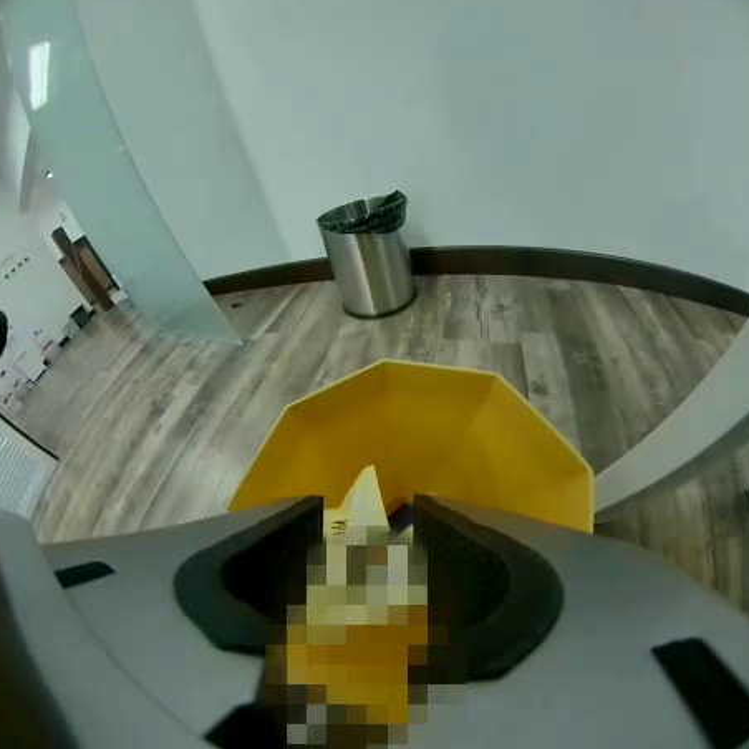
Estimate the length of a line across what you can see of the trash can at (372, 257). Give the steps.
Actual size ≈ 21.1 cm
Edge pixels: (330, 266), (407, 250)
Apparent size = √((407 − 330)² + (266 − 250)²) = 79 px
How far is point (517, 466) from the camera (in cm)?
16.8
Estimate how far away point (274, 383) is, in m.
0.641
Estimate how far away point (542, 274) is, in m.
0.688
